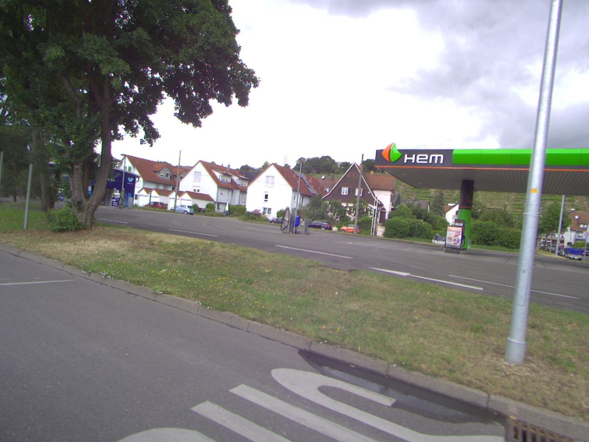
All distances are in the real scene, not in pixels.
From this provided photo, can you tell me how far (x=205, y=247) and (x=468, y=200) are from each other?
61.4 feet

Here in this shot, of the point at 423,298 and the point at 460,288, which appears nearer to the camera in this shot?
the point at 423,298

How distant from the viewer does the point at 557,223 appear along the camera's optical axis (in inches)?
2029

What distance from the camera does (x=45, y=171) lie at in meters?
12.2

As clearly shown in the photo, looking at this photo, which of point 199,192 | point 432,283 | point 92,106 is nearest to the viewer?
point 432,283

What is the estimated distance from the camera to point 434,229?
64050mm

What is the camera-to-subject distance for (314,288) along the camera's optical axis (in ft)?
22.7

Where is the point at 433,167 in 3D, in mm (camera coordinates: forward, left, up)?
(20018, -7772, 2873)

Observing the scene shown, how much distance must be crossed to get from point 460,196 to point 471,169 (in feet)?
12.9

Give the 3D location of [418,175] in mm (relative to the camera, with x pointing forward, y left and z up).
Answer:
(23449, -8084, 2858)

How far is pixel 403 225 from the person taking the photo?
5080cm

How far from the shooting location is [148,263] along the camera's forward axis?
27.4 feet

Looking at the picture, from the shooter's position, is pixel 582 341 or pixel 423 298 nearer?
pixel 582 341

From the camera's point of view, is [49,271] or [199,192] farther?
[199,192]

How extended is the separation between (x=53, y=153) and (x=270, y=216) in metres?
53.2

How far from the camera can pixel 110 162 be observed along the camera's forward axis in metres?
12.0

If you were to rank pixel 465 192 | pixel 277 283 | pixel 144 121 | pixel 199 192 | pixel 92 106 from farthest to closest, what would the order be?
pixel 199 192 → pixel 465 192 → pixel 144 121 → pixel 92 106 → pixel 277 283

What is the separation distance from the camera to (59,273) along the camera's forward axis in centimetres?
756

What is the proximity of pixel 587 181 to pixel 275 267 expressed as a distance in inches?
768

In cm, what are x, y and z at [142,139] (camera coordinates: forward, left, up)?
(1481, 601, 309)

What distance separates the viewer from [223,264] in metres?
8.43

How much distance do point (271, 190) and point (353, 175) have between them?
15204 mm

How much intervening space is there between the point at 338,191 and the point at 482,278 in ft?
163
